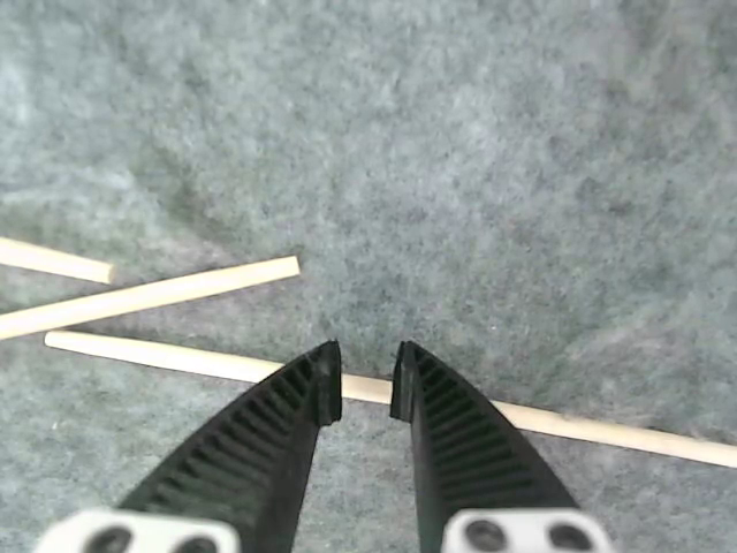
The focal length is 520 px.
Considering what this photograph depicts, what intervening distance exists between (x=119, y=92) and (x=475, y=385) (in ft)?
0.37

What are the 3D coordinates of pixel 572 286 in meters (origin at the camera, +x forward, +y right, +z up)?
(0.134, 0.050, -0.002)

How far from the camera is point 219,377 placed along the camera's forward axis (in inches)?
5.30

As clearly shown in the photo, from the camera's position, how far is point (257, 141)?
4.74 inches

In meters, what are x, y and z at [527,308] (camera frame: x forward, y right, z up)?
(0.135, 0.038, -0.008)

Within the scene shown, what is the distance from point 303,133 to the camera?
0.395 feet

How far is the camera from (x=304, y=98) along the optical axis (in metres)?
0.12

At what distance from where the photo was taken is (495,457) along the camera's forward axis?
91 mm

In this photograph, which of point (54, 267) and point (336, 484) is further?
point (336, 484)

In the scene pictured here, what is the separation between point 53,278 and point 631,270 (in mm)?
143

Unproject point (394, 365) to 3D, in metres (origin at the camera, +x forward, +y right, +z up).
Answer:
(0.138, 0.004, -0.024)

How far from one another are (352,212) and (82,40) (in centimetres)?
6.9

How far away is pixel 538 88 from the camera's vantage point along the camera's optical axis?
0.396 feet

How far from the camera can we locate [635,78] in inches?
4.77

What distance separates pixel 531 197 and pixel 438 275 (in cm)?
3.0

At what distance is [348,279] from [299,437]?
45 millimetres

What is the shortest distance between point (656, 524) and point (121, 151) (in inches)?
6.96

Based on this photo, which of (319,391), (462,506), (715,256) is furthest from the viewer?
(715,256)

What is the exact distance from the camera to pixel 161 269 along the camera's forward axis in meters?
0.13

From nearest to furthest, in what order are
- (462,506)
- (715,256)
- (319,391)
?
(462,506) < (319,391) < (715,256)

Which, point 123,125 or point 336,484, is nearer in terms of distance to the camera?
point 123,125

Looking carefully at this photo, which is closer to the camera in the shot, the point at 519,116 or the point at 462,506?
the point at 462,506

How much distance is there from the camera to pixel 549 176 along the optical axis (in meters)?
0.13
